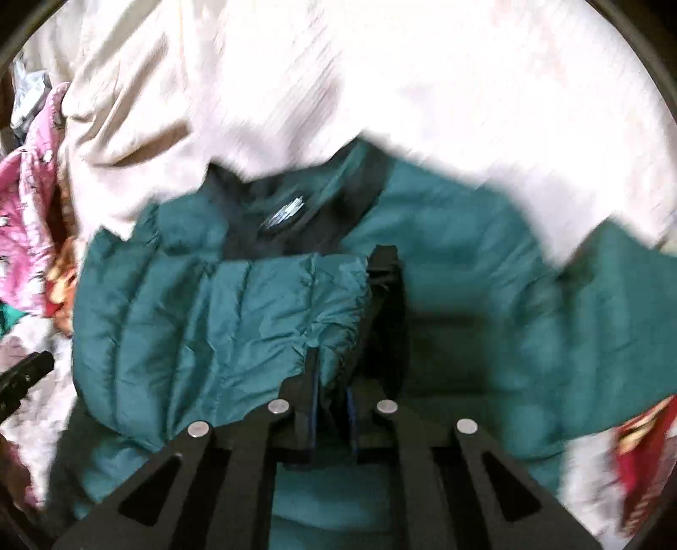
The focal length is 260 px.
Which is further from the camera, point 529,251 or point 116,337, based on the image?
point 529,251

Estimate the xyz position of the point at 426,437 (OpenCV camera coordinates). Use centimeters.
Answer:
(2.7, 4.3, 6.3)

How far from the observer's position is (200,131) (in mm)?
203

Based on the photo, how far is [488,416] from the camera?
12.3 centimetres

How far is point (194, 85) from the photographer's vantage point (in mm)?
170

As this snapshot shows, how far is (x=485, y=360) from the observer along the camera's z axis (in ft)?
0.47

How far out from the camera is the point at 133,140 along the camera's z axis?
23.7cm

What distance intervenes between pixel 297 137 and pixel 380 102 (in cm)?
8.7

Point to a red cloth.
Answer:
(643, 444)

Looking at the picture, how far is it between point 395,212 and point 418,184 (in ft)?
0.10

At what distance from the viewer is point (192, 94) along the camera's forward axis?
17.6cm

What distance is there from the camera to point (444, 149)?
20.6cm

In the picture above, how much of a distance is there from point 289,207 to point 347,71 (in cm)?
15.1

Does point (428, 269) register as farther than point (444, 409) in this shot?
Yes

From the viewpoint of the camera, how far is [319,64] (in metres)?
0.18

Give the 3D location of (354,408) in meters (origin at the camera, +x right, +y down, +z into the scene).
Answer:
(0.007, 0.039, 0.078)

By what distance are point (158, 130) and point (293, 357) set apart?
1.087 ft
